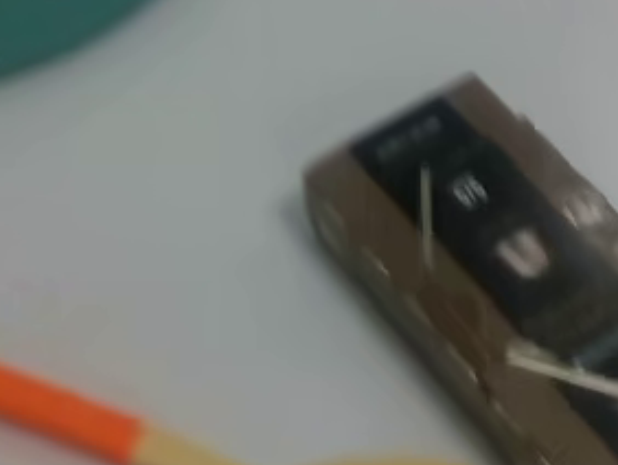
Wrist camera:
Along the viewing direction, how far away is the box at (544, 305)? Measure in cm. No need to be exact. Digits only.

38

How far from the camera would you say pixel (169, 292) is? Measure in cm. No need to be exact. Digits only.

44

At what distance from the camera does pixel (112, 104) appear? Measure in cm. No need to be exact. Digits only.

49

How far back is pixel (139, 36) relative to pixel (90, 411), as seen by the camera? Measure in cm. No need to be exact. Digits only.

11

Can you estimate how far pixel (112, 104) is from the box at (544, 305)? Measure in cm. No need to be exact. Digits only.

19

Pixel (443, 371) or pixel (399, 75): which one is nearer the camera?

pixel (443, 371)

From the camera, how far is pixel (608, 66)? Measure in cm. No need to be exact. Digits only.

48

